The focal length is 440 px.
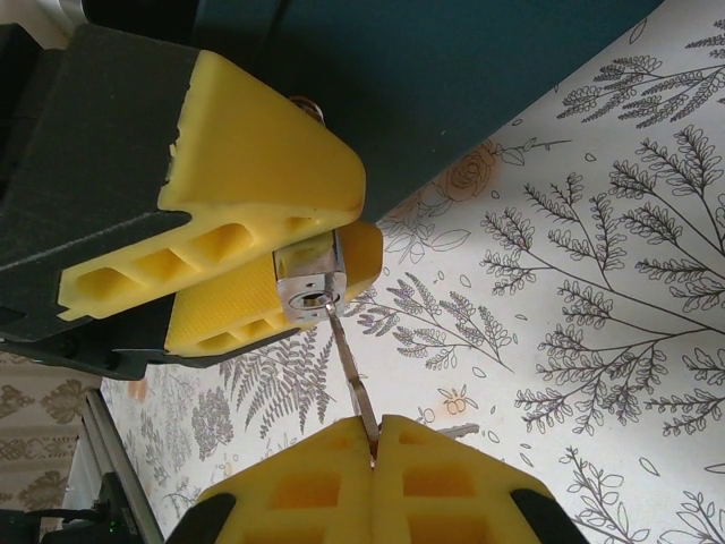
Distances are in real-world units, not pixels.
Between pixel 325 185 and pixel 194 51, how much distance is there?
0.119 feet

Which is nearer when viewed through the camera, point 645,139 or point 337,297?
point 337,297

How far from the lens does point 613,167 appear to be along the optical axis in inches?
5.71

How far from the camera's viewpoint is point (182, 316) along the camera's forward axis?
11.7 cm

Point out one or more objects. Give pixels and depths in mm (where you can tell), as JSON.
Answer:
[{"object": "key", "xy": [347, 360]}, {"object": "padlock", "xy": [306, 278], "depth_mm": 97}]

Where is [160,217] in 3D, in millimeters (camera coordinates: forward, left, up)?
(75, 35, 9)

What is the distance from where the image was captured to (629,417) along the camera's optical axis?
0.129 meters

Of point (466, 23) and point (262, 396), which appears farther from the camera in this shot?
point (262, 396)

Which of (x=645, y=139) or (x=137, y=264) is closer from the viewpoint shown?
(x=137, y=264)

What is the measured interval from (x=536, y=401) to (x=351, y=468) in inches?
4.03

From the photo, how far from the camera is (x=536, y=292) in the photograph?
0.158 metres

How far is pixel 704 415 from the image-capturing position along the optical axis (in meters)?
0.116

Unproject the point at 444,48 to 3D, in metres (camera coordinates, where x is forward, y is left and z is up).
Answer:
(0.103, -0.018, 0.052)

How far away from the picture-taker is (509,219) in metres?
0.172

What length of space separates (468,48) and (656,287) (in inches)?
3.48

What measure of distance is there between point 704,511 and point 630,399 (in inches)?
1.20

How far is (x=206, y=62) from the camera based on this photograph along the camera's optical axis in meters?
0.084

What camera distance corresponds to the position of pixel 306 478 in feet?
0.237
